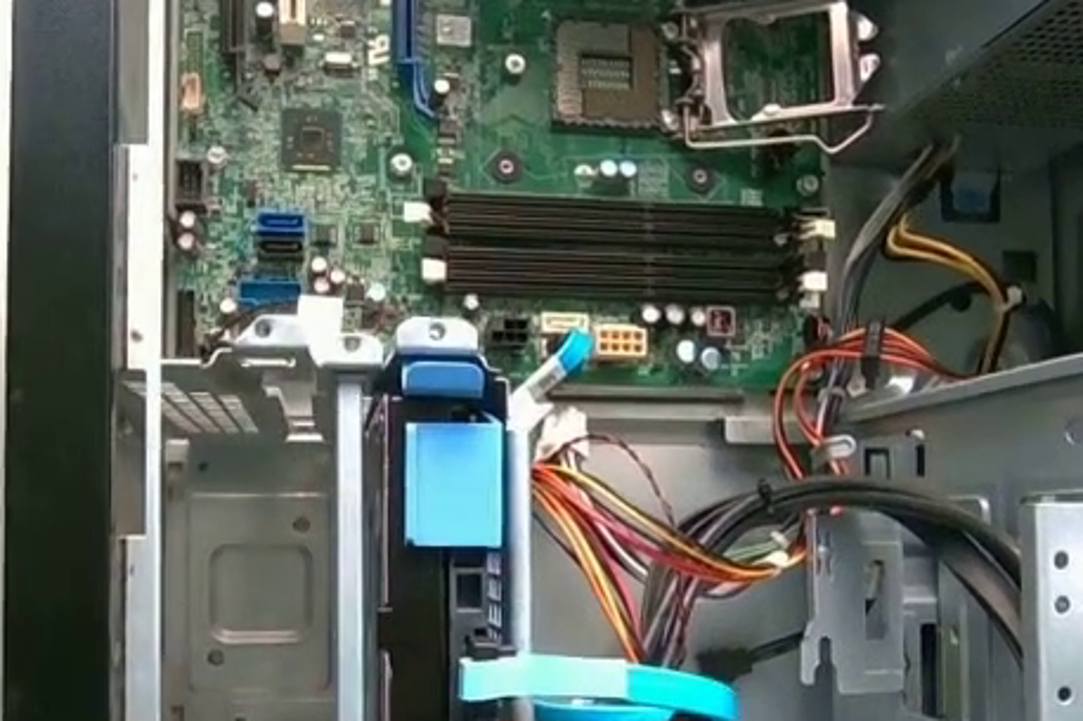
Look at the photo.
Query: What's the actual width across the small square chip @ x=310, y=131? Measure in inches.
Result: My estimate is 0.8 inches.
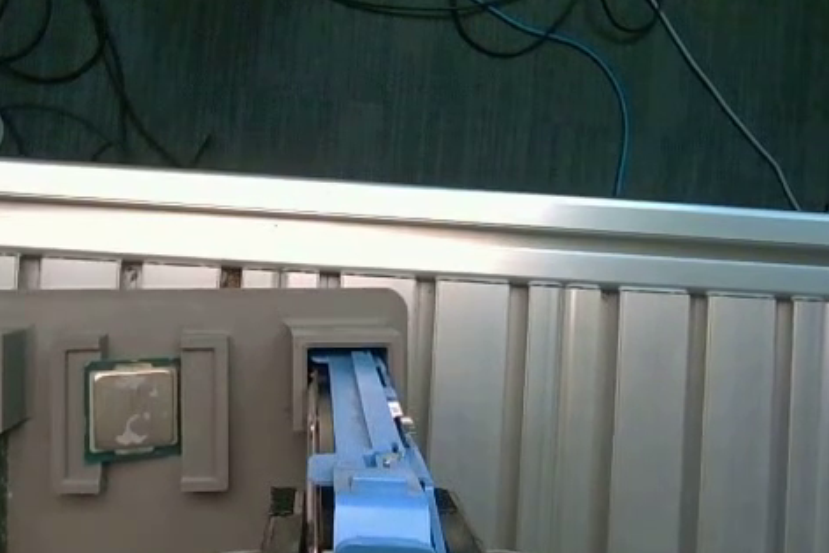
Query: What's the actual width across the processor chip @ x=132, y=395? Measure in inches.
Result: My estimate is 1.2 inches.
